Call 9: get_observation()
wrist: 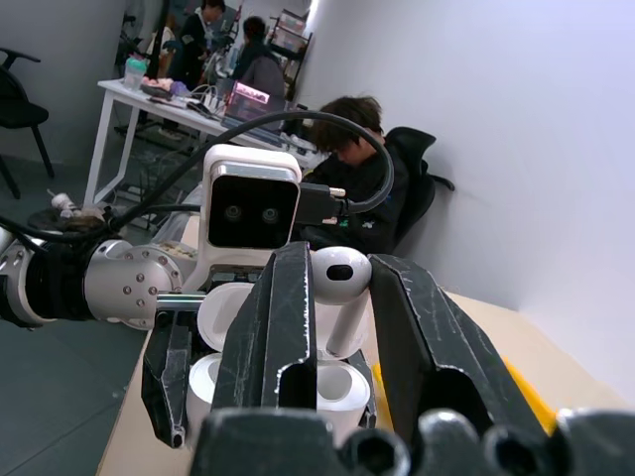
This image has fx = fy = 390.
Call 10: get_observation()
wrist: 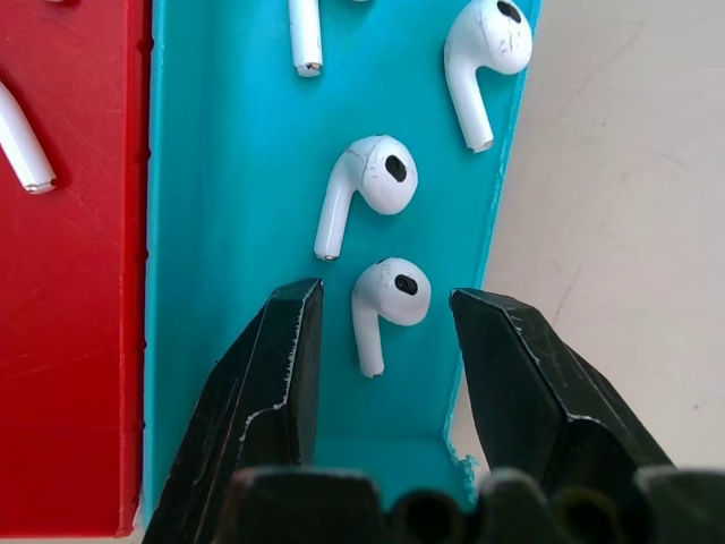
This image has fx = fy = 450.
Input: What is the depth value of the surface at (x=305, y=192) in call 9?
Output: 19.7 cm
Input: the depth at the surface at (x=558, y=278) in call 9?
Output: 83.6 cm
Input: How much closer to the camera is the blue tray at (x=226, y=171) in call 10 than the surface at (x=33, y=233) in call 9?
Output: 15.1 cm
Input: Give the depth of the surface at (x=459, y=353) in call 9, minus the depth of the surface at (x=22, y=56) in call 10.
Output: -2.4 cm
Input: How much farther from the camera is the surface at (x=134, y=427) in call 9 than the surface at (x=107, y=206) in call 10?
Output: 20.7 cm
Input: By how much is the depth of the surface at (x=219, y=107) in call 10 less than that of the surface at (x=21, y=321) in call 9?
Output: 16.5 cm
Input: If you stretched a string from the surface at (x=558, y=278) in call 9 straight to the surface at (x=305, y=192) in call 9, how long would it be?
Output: 83.9 cm
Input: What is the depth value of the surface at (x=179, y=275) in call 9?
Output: 25.1 cm
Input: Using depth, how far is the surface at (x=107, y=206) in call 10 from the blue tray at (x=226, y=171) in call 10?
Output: 2.6 cm
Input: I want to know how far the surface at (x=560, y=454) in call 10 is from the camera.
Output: 6.4 cm
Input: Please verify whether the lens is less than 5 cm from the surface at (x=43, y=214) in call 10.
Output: no
